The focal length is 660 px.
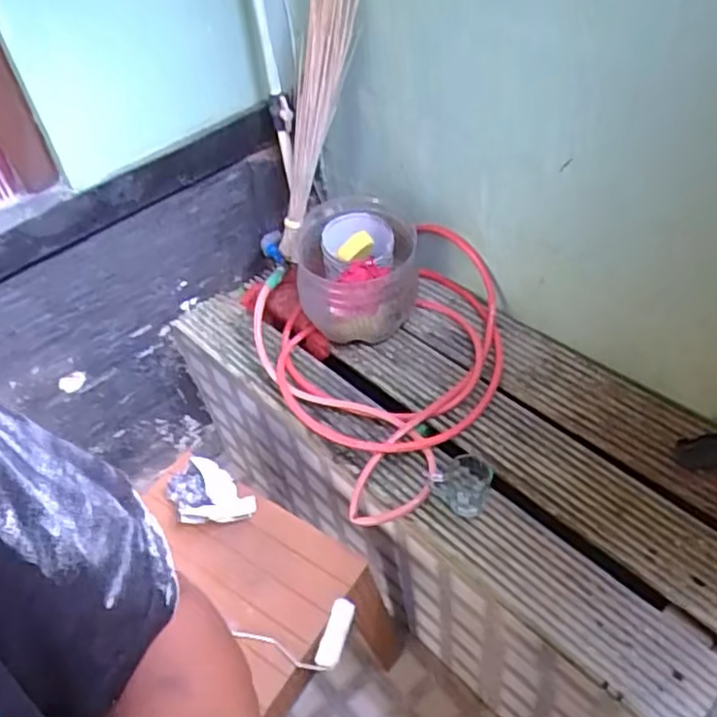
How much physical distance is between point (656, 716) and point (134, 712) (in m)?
0.820

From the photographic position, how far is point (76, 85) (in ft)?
3.203

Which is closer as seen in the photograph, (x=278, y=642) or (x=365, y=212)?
(x=278, y=642)

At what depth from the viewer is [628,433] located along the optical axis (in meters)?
1.096

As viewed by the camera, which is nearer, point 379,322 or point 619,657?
point 619,657

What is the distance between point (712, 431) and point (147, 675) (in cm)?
100.6

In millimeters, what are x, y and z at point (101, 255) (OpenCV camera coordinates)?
(-472, -190, 1205)

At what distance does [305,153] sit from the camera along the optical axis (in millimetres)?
1122

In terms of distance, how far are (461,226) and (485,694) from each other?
93.0cm

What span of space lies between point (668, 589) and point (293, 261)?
2.760ft

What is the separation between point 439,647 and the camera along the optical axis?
1.343 meters

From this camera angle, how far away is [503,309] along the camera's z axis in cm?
123.5

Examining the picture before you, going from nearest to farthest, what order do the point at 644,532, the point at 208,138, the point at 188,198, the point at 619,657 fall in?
the point at 619,657, the point at 644,532, the point at 208,138, the point at 188,198

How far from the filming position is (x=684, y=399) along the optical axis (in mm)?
1084

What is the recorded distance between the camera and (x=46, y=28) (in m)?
0.908

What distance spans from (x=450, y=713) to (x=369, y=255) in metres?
0.932

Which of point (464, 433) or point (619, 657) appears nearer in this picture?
point (619, 657)

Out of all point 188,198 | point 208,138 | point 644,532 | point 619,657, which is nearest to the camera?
point 619,657

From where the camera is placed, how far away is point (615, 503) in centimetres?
103.4

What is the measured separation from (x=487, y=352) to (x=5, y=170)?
2.850 ft

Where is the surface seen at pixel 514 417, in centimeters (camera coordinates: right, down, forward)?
(27.4, 10.3, 115.5)

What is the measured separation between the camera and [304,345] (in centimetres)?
129.9

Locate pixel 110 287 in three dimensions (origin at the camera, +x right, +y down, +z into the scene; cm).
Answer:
(-47.4, -13.6, 125.4)
